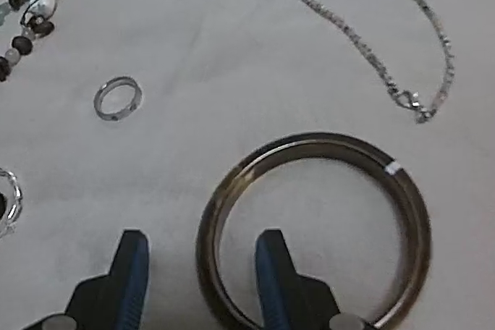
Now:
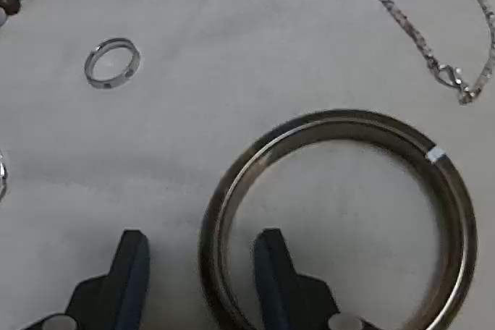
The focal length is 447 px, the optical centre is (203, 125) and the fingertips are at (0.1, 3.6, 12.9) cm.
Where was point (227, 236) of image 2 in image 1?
[220, 241]
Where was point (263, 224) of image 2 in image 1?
[259, 227]
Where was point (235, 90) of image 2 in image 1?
[223, 118]
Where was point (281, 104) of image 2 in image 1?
[262, 129]
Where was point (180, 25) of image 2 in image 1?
[175, 63]
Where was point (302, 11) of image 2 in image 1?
[279, 47]
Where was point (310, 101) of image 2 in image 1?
[286, 126]
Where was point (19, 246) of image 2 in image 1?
[38, 257]
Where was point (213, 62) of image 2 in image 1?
[204, 95]
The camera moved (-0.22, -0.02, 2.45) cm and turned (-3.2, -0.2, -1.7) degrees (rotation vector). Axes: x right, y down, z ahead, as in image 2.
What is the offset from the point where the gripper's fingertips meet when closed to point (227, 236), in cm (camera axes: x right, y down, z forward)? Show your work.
Same point in image 1: (220, 241)
Lens distortion: small
Without the rotation = (220, 241) rotated by (3.2, 0.2, 1.7) degrees = (218, 215)
Disparity in y = 215 - 236 = -21 px
Pixels from centre = 215 - 125 = 90 px
Depth = (focal length * move down - pixels from centre * move ahead) / disparity = (447 * (-0.02) - 90 * 2.45) / (-21) = (-8.94 - 220.5) / (-21) = -229.44 / (-21) = 10.9 cm
Right of the camera = (x - centre x) * depth / focal length = (227 - 203) * 10.9 / 447 = 0.6 cm
Down from the camera = (y - centre y) * depth / focal length = (236 - 125) * 10.9 / 447 = 2.7 cm
From the fingertips = (right, down, depth) - fingertips = (0.6, 2.7, 10.9) - (0.1, 3.6, 12.9) = (0.5, -0.9, -2.0) cm
Would closing now pinch that exact spot? maybe
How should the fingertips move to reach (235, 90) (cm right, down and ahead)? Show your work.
Same point in image 1: (223, 118)
Lens distortion: too large to triangulate
Estimated depth ≈ 13.9 cm
Right of the camera = (x - centre x) * depth / focal length = (235 - 203) * 13.9 / 447 = 1.0 cm
Down from the camera = (y - centre y) * depth / focal length = (90 - 125) * 13.9 / 447 = -1.1 cm
From the fingertips = (right, down, depth) - fingertips = (1.0, -1.1, 13.9) - (0.1, 3.6, 12.9) = (0.9, -4.7, 1.0) cm
Would closing now pinch that exact spot? no
